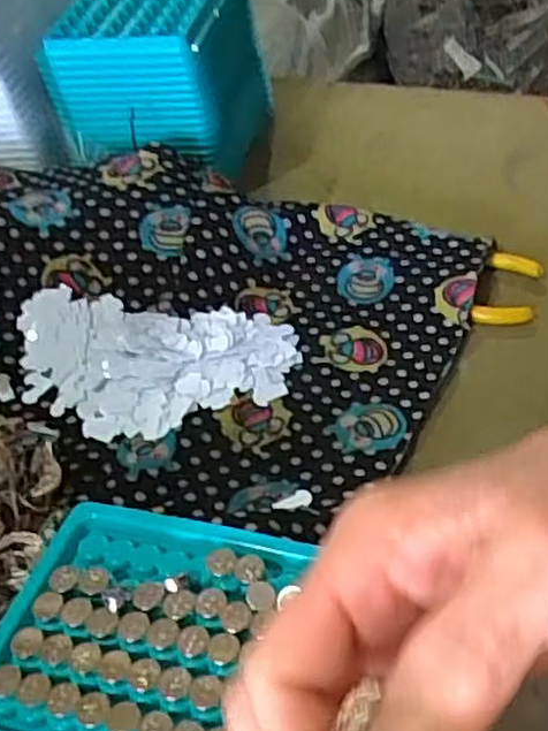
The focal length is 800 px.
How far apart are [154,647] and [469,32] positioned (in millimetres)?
1470

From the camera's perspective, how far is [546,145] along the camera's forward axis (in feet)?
1.74

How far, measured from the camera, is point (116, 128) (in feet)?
1.62

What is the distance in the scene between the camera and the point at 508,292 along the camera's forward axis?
0.44m

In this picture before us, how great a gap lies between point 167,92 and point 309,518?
0.903 feet

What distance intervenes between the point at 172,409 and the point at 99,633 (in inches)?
5.18

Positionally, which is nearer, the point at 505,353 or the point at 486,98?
the point at 505,353

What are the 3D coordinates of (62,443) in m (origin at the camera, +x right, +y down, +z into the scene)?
(-0.100, 0.038, 0.387)

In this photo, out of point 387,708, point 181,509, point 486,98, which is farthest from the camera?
point 486,98

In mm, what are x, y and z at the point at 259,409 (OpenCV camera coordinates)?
(-6, 22, 385)

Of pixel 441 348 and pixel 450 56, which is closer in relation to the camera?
pixel 441 348

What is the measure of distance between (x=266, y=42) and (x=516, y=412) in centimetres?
133.8

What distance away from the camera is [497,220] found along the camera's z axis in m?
0.47

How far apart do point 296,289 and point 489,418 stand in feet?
0.45

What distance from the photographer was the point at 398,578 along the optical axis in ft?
0.57

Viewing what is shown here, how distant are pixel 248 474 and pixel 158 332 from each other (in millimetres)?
102

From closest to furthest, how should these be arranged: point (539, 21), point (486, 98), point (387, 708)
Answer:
point (387, 708), point (486, 98), point (539, 21)

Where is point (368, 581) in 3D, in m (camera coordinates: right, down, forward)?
(0.021, 0.049, 0.173)

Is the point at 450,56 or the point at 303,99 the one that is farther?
the point at 450,56

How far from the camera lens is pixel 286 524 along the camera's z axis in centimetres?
32.4

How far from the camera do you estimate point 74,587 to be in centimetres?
29.5

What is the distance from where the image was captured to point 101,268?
439 mm

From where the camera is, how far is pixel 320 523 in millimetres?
325
